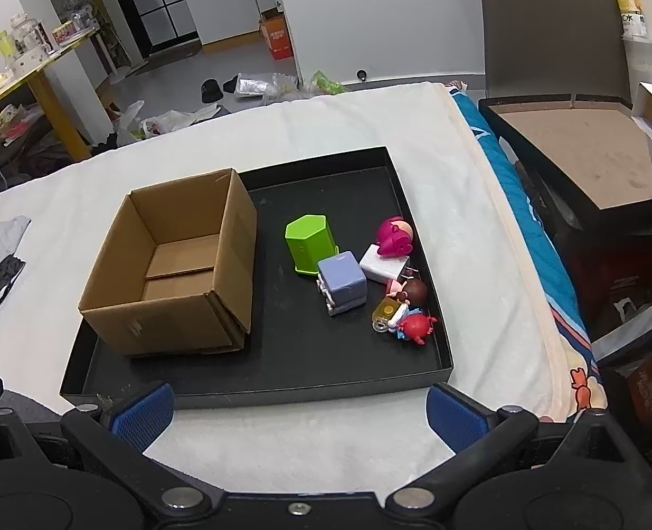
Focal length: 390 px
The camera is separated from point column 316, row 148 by 646 millimetres.
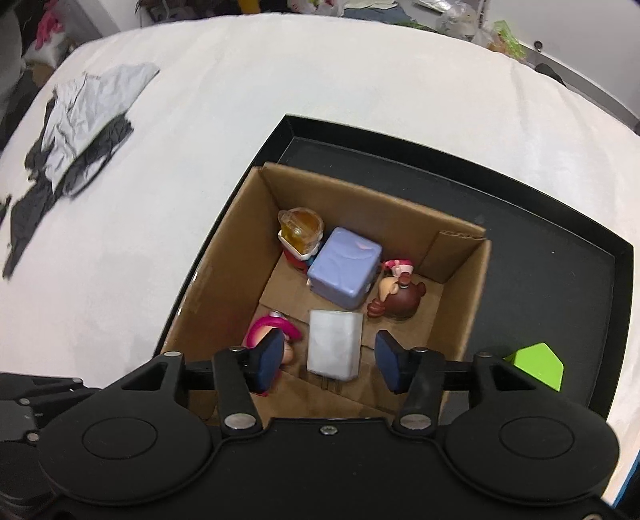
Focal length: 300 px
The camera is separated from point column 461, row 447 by 46 millimetres.
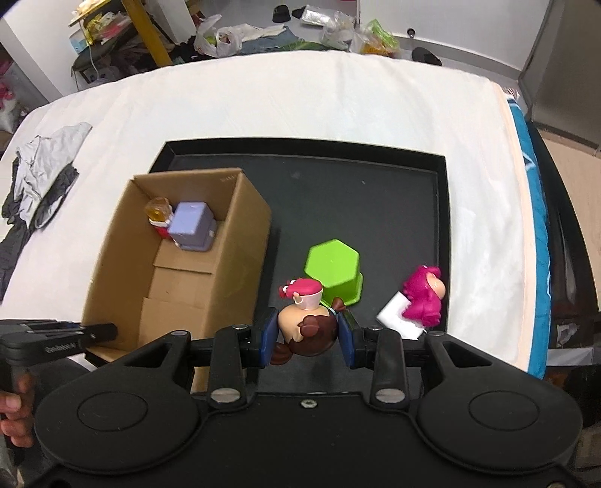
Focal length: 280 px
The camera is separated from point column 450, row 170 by 342 millimetres.
